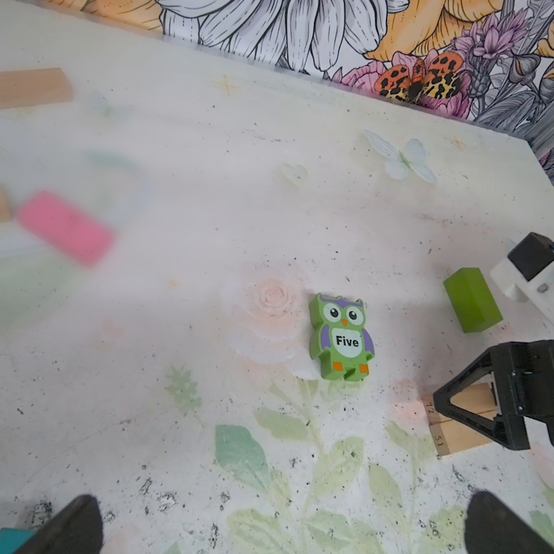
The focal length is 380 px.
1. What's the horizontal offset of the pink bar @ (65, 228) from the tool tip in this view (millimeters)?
left 161mm
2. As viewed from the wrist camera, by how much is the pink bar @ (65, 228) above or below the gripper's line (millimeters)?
up 4mm
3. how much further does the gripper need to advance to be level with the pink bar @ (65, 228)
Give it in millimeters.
around 218mm
